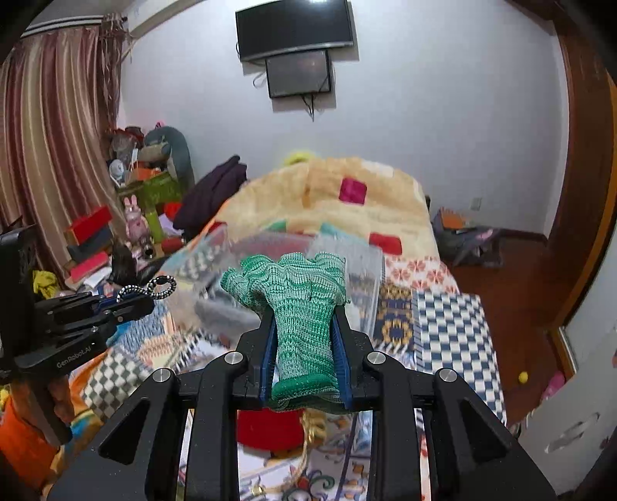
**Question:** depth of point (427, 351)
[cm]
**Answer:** 25.1

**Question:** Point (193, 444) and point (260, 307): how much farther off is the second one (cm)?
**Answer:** 8.1

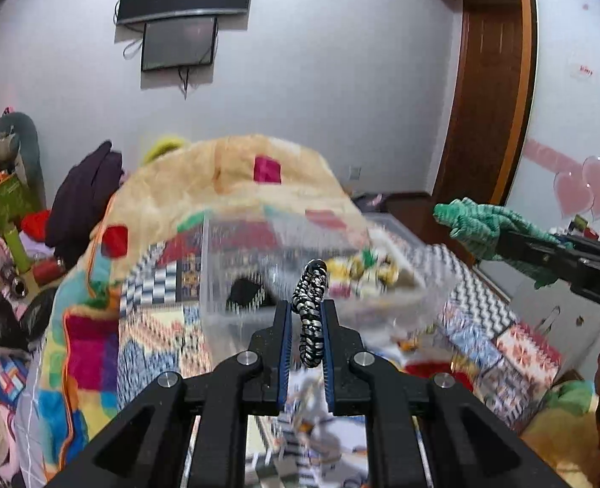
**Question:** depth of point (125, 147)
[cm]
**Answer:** 118.5

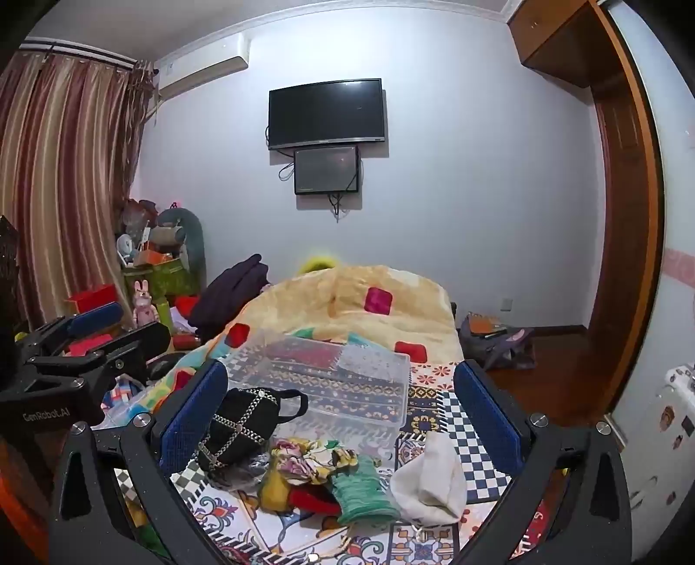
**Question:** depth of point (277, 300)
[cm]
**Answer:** 93.4

